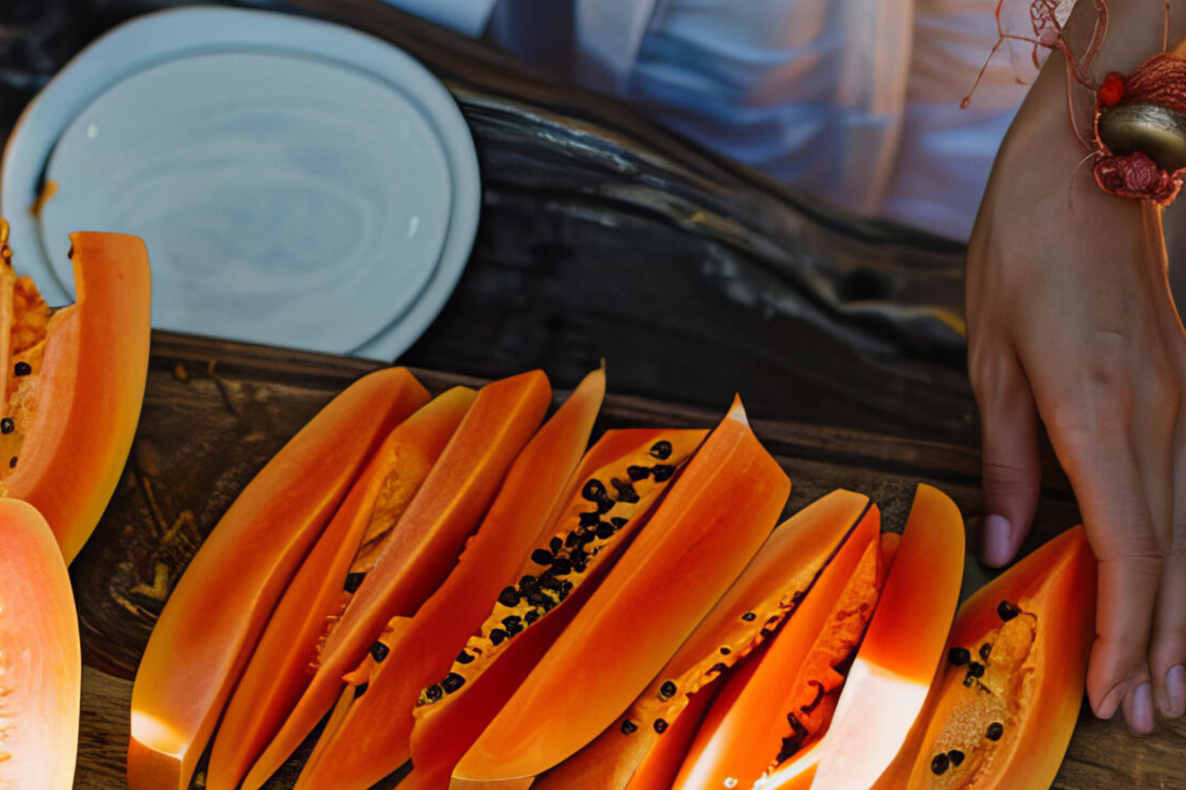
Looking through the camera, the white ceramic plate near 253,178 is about 22.8 inches away.
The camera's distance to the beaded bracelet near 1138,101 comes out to 19.7 inches.
